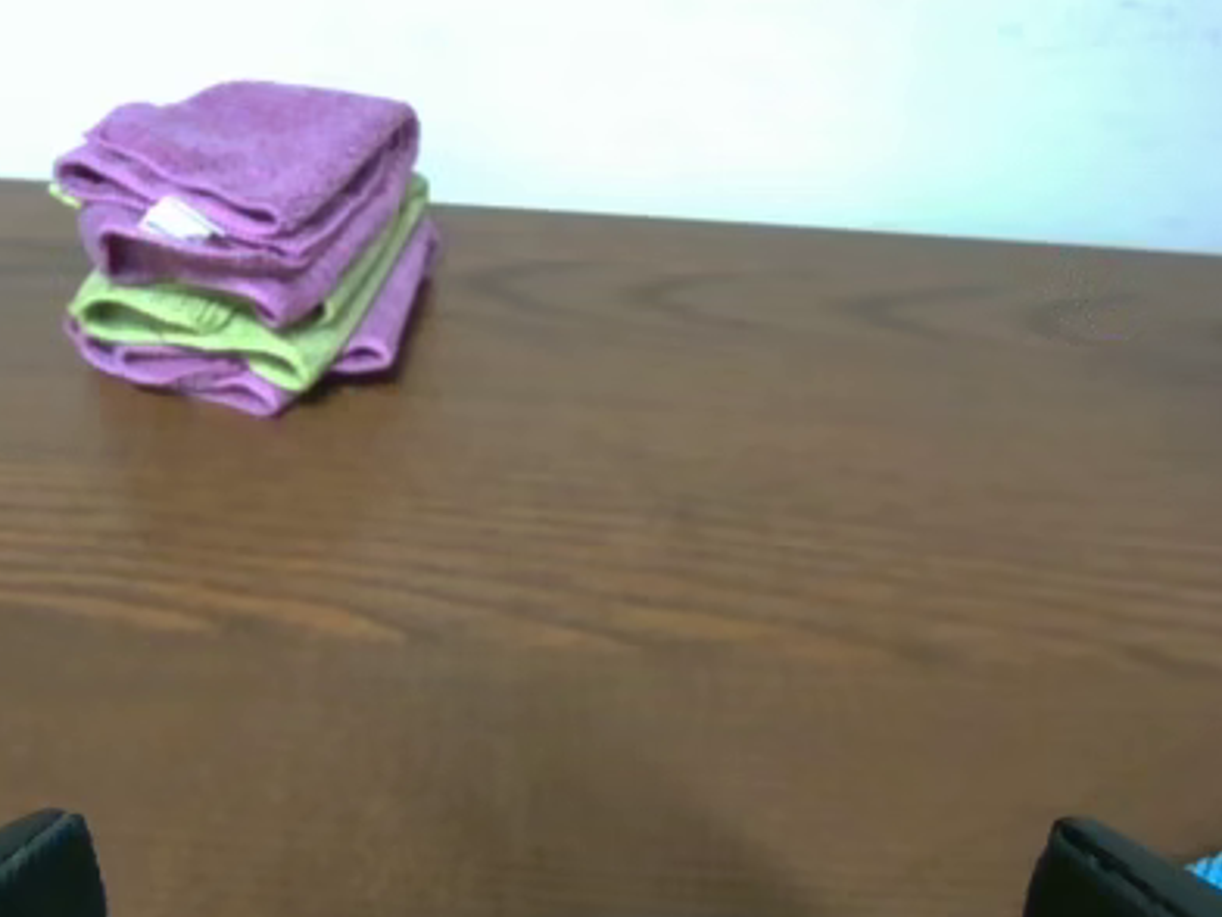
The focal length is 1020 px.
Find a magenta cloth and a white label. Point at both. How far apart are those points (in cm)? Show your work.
Magenta cloth: at (288, 160), depth: about 39.2 cm
White label: at (169, 216), depth: about 35.7 cm
Difference across the image: about 4.6 cm
Depth difference = 39.2 - 35.7 = 3.5 cm
Straight-line distance = sqrt(difference across the image^2 + depth difference^2) = sqrt(4.6^2 + 3.5^2) = 5.8 cm
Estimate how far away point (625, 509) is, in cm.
38.2
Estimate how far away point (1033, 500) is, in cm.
40.3
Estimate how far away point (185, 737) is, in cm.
28.8
